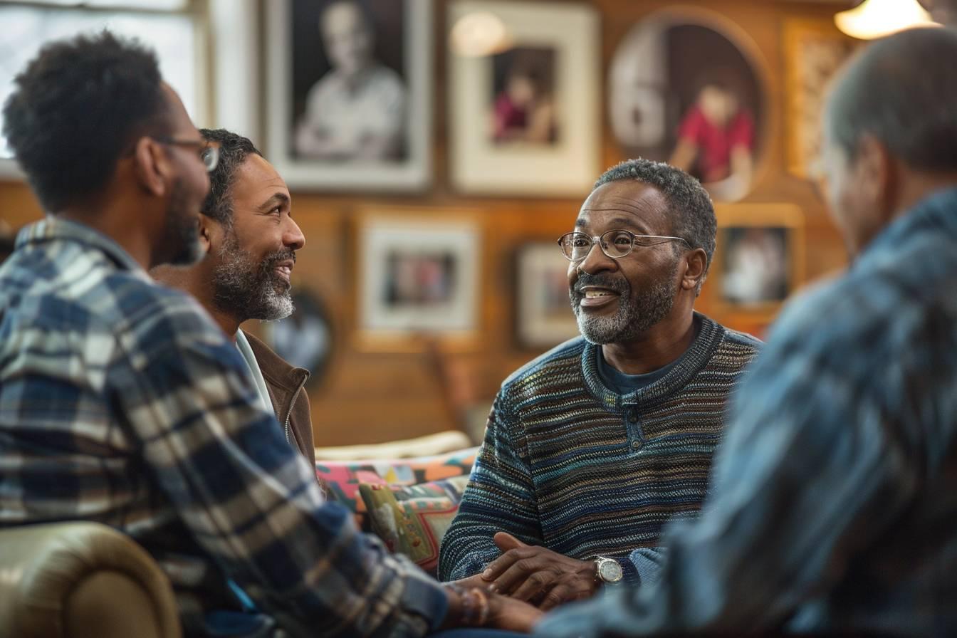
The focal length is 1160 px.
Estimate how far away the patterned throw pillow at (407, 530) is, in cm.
316.4
